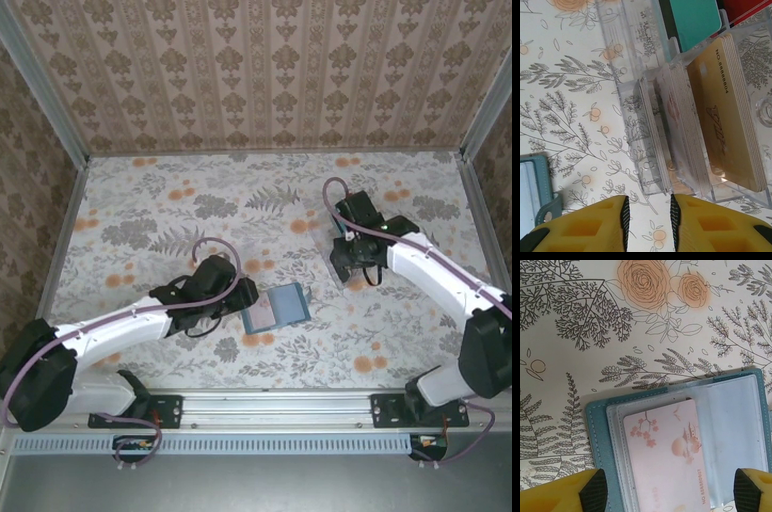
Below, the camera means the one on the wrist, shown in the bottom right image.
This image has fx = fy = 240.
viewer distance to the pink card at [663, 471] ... 15.6cm
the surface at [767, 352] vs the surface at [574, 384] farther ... the surface at [767, 352]
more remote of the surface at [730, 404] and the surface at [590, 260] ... the surface at [730, 404]
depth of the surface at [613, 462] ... 14.6cm
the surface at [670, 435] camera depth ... 15.8cm
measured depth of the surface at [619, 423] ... 14.4cm
